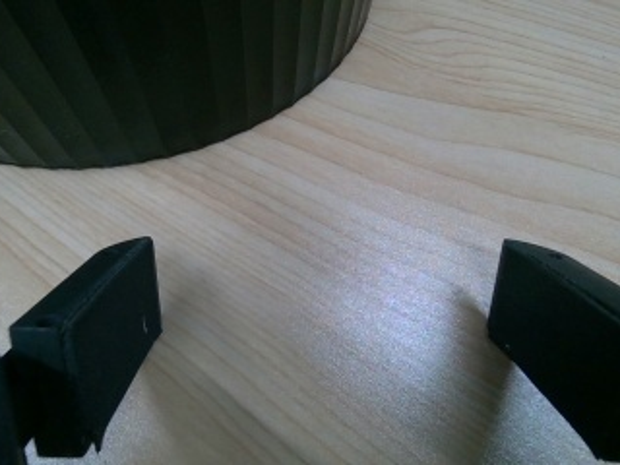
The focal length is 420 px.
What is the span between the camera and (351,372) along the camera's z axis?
96 mm

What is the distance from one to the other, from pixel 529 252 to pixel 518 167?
0.054 meters

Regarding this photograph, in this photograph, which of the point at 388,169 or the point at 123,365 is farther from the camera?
the point at 388,169

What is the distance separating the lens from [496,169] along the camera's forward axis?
0.126 m

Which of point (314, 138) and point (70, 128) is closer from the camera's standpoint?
point (70, 128)

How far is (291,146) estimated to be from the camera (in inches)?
5.00

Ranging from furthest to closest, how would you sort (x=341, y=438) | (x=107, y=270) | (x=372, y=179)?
(x=372, y=179)
(x=341, y=438)
(x=107, y=270)

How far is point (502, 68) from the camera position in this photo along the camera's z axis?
0.485 feet

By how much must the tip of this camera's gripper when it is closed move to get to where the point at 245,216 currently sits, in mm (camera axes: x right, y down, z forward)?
(-21, -11, 2)

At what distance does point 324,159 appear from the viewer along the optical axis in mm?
125

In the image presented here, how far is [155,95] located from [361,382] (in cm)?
8.4

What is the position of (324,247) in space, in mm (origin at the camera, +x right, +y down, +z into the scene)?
(4, 4, 111)

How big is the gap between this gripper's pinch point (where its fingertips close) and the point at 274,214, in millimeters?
17

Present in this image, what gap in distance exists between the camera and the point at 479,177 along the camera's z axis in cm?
12.5

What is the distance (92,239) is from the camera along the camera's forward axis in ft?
0.357

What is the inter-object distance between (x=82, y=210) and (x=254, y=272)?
2.04 inches

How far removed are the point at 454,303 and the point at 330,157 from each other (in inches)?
2.10

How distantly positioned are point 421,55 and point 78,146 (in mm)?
116

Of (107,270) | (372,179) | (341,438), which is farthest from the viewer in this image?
(372,179)

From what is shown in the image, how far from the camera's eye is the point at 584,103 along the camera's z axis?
0.142 metres

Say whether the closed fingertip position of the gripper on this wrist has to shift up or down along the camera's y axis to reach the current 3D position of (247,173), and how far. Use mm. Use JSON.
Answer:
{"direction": "up", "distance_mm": 24}

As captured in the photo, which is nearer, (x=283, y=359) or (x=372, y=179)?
(x=283, y=359)

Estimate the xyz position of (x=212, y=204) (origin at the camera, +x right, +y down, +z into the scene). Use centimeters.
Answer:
(-2.7, -0.8, 11.6)

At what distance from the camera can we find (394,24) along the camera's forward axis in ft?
0.517

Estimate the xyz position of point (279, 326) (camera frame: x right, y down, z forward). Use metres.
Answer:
(-0.007, 0.022, 0.100)

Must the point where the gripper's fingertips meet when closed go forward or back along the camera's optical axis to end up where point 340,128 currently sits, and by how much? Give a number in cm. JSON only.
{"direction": "forward", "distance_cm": 1.9}

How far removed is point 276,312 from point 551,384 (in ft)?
0.188
